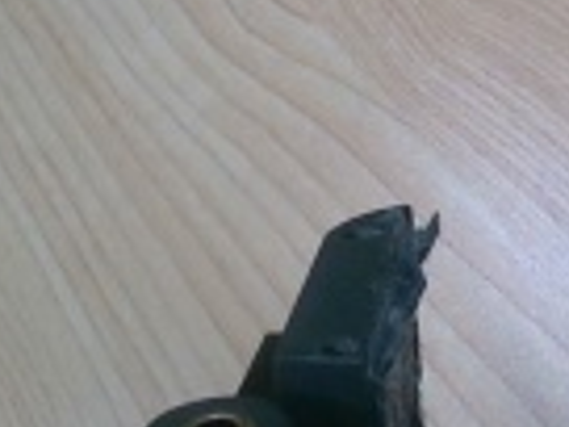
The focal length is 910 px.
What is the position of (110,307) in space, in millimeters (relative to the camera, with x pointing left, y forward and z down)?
(33, 192, 19)

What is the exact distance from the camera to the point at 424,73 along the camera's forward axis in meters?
0.20

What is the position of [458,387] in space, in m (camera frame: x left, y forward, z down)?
(-0.030, 0.157, 0.031)

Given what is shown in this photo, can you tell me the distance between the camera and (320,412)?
2.95 inches

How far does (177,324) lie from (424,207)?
53 millimetres

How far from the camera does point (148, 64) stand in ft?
0.74

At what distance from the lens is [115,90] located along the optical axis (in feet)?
0.74

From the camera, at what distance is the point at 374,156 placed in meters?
0.19

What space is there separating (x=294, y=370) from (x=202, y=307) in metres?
0.11

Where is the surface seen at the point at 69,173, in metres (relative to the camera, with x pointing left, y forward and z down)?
(0.046, 0.216, -0.009)

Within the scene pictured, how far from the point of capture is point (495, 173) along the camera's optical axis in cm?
17.8

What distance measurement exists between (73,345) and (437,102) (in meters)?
0.09

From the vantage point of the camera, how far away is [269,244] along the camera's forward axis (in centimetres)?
18.7

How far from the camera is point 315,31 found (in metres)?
0.22

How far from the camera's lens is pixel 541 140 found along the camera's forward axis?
17.9cm

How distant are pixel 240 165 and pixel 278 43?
34 millimetres

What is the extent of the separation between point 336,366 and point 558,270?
0.327 feet
